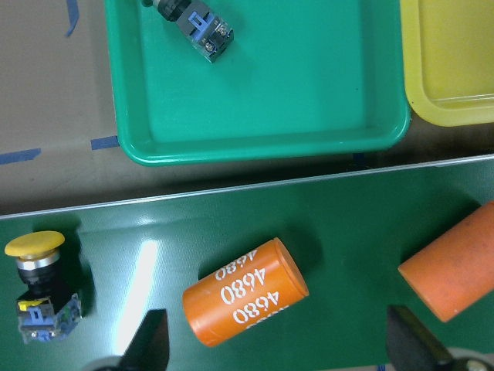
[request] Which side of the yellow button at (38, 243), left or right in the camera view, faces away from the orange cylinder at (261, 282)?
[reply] left
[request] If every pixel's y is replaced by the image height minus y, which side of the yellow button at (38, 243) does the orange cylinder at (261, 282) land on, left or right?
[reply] right
